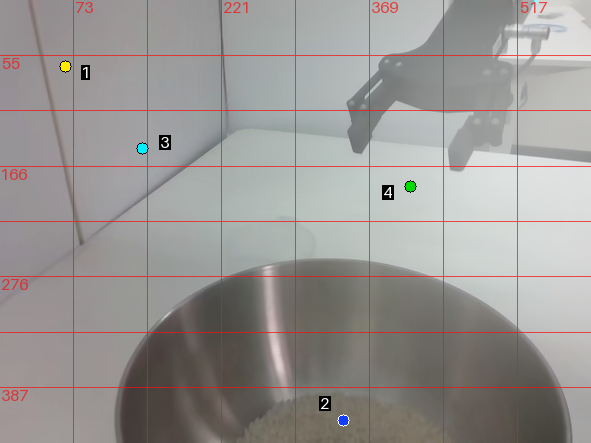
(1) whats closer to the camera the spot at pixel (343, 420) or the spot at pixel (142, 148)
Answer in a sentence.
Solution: In the depth comparison of the spot at pixel (343, 420) and the spot at pixel (142, 148), the closer one is the spot at pixel (343, 420).
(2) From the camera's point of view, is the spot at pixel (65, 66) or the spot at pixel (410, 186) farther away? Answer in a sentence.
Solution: Of the spot at pixel (410, 186) and the spot at pixel (65, 66), the more distant from the viewpoint is the spot at pixel (410, 186).
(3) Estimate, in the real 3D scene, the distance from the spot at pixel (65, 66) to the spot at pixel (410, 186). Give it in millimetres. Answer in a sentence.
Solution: A string stretched from the spot at pixel (65, 66) to the spot at pixel (410, 186) would measure 411 millimetres.
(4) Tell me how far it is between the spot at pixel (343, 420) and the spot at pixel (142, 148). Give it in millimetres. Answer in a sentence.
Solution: The vector from the spot at pixel (343, 420) to the spot at pixel (142, 148) has a length of 433 millimetres.
